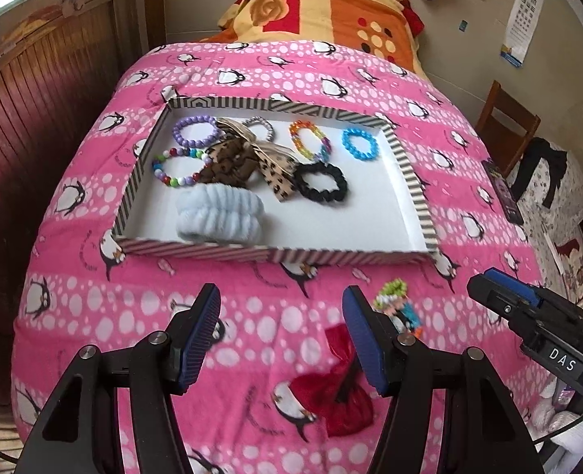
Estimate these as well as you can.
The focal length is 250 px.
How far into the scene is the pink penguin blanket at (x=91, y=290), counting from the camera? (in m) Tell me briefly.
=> About 0.186 m from the camera.
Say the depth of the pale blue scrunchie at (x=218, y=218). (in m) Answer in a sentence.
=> The pale blue scrunchie at (x=218, y=218) sits about 0.202 m away.
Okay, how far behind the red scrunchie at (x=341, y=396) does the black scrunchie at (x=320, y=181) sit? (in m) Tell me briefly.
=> Estimated 0.124 m.
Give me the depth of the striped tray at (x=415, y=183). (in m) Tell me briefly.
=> Close to 0.287 m.
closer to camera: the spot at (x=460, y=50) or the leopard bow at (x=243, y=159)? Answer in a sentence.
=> The leopard bow at (x=243, y=159) sits closer.
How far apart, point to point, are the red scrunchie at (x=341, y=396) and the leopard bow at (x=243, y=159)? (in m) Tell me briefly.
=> ~0.256 m
